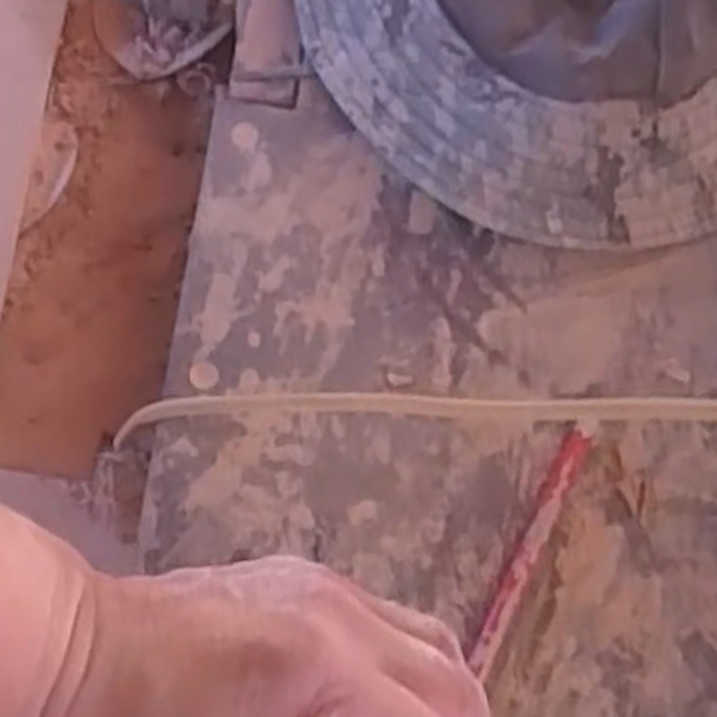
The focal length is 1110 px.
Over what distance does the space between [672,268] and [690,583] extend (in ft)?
0.519

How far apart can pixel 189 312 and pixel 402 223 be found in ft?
0.391

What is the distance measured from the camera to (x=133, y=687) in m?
0.294

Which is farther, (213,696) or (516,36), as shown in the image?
(516,36)

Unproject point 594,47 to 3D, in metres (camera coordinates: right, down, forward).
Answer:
(0.115, -0.153, 0.549)

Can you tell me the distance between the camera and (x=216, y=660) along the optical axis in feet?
0.968

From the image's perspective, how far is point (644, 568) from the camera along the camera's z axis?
0.539 m

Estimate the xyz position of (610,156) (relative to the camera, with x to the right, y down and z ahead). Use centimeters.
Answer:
(12.4, -10.1, 55.8)

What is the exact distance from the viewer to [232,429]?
0.531m

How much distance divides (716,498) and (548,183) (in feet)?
0.571

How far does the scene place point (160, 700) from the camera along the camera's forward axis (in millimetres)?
292

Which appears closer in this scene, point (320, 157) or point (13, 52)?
point (320, 157)

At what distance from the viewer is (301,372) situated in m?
0.544

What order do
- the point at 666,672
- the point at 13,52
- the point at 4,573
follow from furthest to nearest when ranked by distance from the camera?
1. the point at 13,52
2. the point at 666,672
3. the point at 4,573

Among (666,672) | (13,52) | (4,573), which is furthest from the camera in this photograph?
(13,52)

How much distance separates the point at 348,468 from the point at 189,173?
23.2cm

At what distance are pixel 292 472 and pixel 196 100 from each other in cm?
25.8

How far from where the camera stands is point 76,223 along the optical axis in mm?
632

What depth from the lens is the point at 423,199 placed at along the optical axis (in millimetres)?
574

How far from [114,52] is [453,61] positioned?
215mm

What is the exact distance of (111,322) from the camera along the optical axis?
0.637 metres

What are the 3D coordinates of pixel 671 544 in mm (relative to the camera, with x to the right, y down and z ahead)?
(149, 89, 544)

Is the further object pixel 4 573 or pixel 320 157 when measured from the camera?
pixel 320 157
